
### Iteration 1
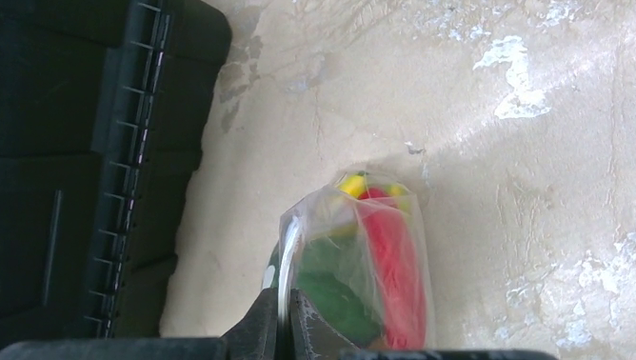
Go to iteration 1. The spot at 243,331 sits 9.5 cm from the camera.

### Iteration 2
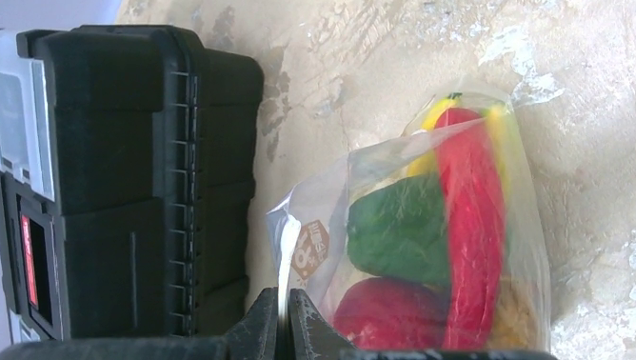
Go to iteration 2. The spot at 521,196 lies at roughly 29.0 cm from the camera.
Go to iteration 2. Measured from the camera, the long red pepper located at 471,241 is 20.8 cm away.
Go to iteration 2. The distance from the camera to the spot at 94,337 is 33.3 cm.
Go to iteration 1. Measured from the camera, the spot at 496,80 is 30.1 cm away.
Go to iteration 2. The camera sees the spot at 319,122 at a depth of 39.9 cm.
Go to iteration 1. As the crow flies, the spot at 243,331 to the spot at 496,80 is 27.2 cm.
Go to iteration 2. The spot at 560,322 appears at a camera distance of 30.1 cm.
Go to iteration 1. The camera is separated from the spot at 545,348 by 30.2 cm.
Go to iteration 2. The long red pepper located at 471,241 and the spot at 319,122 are 22.2 cm apart.
